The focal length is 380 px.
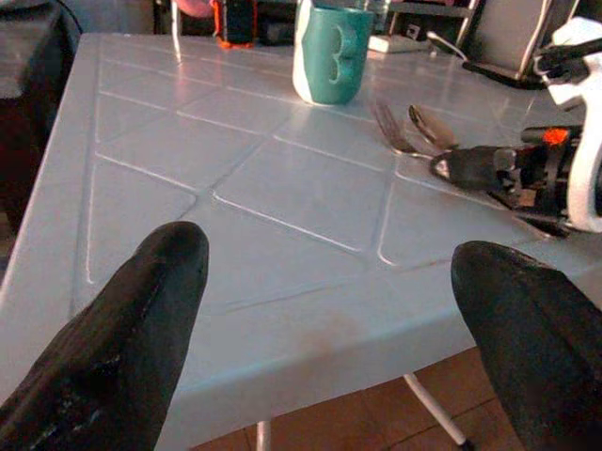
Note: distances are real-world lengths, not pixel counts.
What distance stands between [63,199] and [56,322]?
98 mm

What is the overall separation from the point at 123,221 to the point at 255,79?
334 millimetres

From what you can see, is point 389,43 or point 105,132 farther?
point 389,43

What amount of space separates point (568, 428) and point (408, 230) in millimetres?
163

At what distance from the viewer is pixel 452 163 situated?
0.861 ft

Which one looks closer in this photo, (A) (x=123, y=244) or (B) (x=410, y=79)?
(A) (x=123, y=244)

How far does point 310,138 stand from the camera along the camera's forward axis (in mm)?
326

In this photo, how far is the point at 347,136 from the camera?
338 millimetres

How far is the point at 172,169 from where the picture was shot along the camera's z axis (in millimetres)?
257

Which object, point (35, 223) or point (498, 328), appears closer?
point (498, 328)

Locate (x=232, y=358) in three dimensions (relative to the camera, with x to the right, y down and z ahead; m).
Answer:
(-0.026, 0.049, 0.138)

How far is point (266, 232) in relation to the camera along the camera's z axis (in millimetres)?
206

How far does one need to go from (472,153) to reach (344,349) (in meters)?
0.166

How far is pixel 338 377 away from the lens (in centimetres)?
16.3

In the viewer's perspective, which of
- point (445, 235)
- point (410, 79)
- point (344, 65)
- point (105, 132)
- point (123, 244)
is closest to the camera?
point (123, 244)

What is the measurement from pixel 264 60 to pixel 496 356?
23.16 inches

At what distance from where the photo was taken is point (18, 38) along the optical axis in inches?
21.57

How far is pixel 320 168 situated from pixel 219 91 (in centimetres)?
21.0

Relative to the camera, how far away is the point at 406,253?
20.3 centimetres

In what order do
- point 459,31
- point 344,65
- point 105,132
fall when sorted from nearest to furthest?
point 105,132
point 344,65
point 459,31

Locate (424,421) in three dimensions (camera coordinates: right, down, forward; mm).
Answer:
(275, 453, 867)

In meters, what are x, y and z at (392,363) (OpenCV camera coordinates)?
(0.040, 0.064, 0.174)

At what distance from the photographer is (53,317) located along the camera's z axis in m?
0.145
